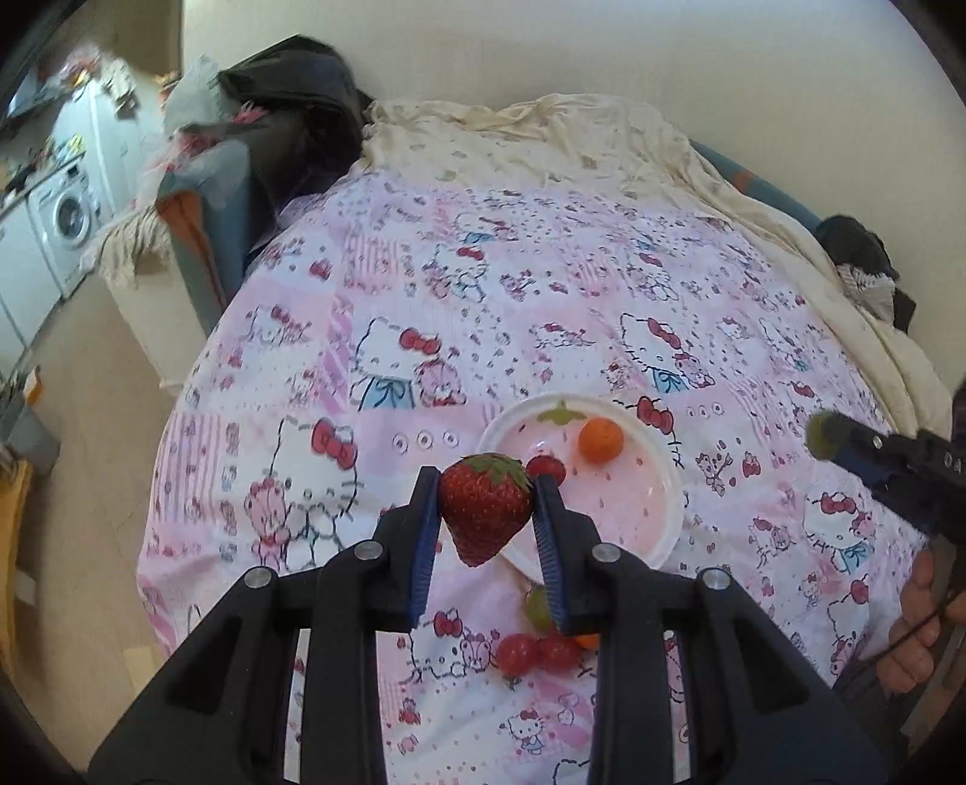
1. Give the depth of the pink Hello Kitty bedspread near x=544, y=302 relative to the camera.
Depth: 48.7 cm.
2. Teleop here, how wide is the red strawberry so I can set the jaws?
Maybe 2.8 cm.
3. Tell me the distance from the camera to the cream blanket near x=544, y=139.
It's 111.3 cm away.
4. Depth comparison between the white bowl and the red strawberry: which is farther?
The white bowl is the farther one.
